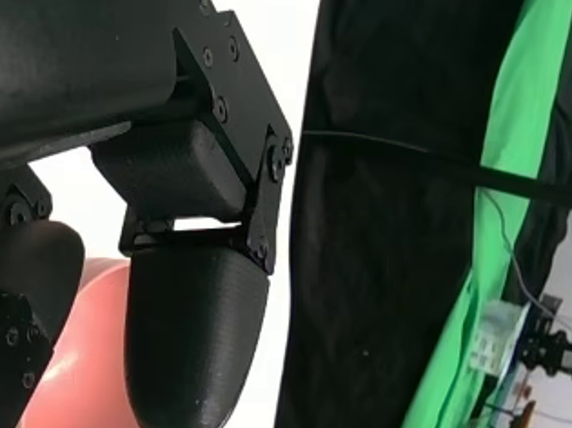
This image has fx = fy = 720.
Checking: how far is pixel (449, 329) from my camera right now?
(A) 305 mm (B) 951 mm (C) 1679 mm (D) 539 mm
B
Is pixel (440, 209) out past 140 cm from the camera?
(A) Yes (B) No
B
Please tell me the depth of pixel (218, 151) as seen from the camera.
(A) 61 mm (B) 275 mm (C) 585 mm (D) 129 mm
D
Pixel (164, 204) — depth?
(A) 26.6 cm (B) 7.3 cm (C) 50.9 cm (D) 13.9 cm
D
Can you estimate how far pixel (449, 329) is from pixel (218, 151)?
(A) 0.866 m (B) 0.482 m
A
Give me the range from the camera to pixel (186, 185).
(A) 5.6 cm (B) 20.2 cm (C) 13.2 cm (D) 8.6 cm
C
